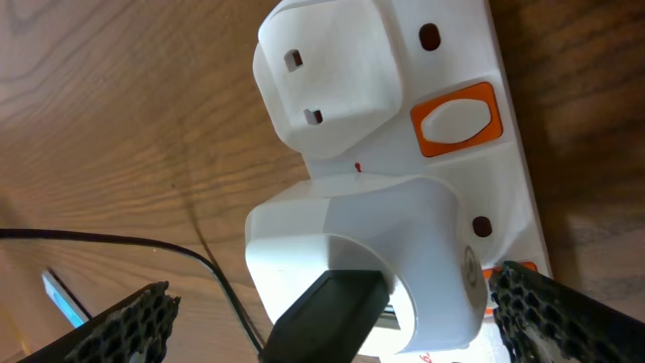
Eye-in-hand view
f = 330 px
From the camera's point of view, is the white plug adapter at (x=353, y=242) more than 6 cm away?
yes
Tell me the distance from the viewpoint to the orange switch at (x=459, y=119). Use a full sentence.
From the look of it, the orange switch at (x=459, y=119) is 8.7 cm from the camera.
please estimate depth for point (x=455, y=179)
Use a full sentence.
In this image, the depth of point (x=455, y=179) is roughly 9.2 cm.
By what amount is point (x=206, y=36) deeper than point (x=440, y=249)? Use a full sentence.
The extra depth of point (x=206, y=36) over point (x=440, y=249) is 8.5 cm.
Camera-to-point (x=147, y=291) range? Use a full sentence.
The distance from the camera to point (x=147, y=291) comes out to 8.4 cm.
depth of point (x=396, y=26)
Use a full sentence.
The estimated depth of point (x=396, y=26) from the camera is 8.4 cm.
